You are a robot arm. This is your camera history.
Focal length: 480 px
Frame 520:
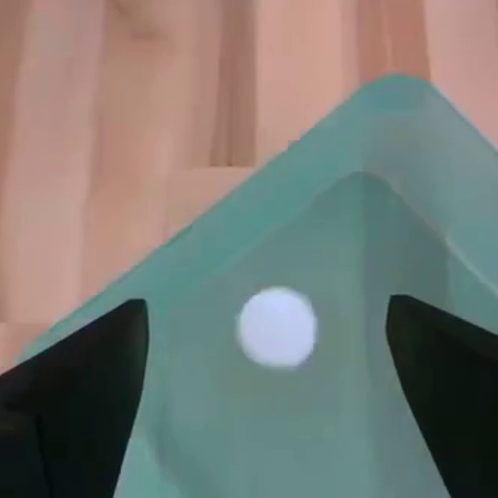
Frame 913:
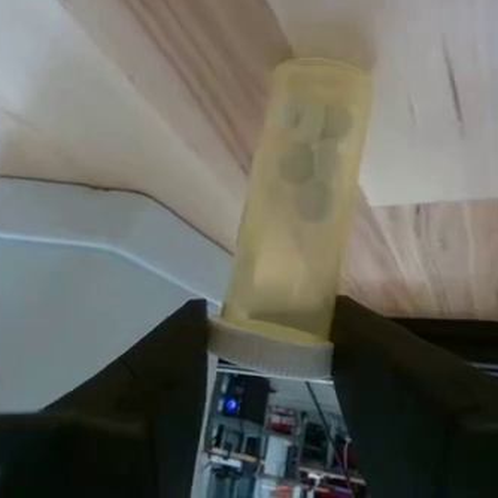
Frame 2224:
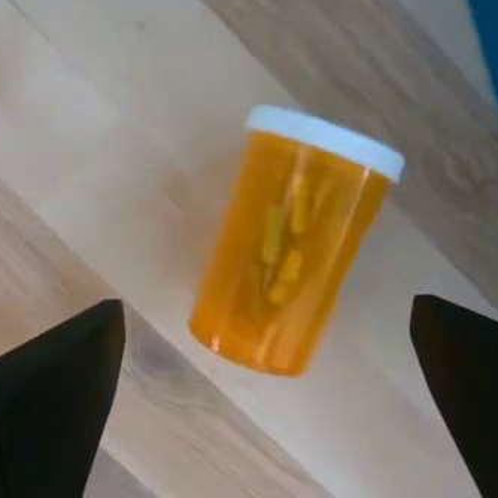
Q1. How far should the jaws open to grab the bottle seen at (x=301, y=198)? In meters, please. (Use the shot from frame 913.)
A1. 0.023

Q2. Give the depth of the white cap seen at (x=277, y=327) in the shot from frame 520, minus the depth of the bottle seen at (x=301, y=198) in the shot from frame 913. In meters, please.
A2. 0.133

